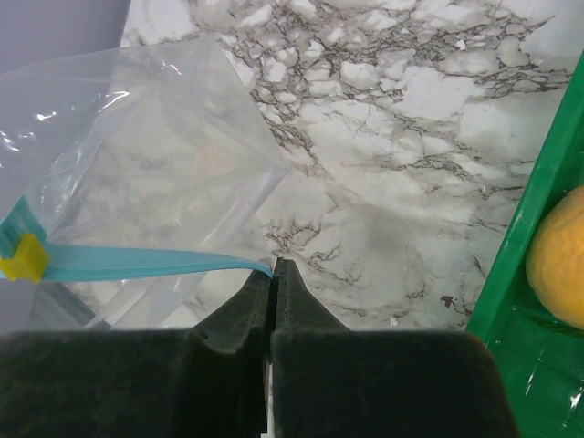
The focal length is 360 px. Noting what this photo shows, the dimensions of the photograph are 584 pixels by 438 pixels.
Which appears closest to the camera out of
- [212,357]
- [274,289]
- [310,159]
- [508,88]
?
[212,357]

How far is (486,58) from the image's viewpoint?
10.41 inches

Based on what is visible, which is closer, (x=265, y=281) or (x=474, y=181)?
(x=265, y=281)

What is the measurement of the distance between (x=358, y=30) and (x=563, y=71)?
0.164 metres

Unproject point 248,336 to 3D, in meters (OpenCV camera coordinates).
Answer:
(-0.009, 0.023, 0.071)

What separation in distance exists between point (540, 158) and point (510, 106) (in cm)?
8.3

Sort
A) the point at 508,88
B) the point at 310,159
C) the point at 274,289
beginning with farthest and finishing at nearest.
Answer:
the point at 310,159 > the point at 508,88 > the point at 274,289

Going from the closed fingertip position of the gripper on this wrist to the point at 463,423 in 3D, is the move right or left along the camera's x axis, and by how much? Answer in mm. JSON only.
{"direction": "right", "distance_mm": 19}

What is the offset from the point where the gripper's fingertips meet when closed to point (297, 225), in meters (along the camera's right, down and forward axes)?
(0.009, -0.015, 0.190)

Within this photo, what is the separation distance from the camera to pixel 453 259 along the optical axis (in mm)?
268

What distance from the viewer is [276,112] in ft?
1.182

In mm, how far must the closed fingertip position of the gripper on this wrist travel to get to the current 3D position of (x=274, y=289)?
42

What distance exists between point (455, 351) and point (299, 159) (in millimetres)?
319

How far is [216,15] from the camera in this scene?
412 mm

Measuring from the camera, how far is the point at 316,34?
342 millimetres

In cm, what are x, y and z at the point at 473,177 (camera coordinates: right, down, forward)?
(13.3, -3.3, 26.4)

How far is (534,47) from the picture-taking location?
24.9 centimetres

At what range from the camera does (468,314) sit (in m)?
0.260

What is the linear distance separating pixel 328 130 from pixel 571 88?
0.603ft

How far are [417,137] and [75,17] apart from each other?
0.519 meters

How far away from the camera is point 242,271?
0.370 m

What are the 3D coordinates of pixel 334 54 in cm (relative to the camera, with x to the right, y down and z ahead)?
(3.7, -15.5, 33.0)

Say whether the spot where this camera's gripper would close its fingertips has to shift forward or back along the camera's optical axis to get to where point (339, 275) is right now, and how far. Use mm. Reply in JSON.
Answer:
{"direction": "forward", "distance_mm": 165}

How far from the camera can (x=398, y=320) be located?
0.938 feet

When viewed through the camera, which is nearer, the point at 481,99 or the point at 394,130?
the point at 481,99

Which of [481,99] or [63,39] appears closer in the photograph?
[481,99]

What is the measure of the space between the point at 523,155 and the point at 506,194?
2.9cm
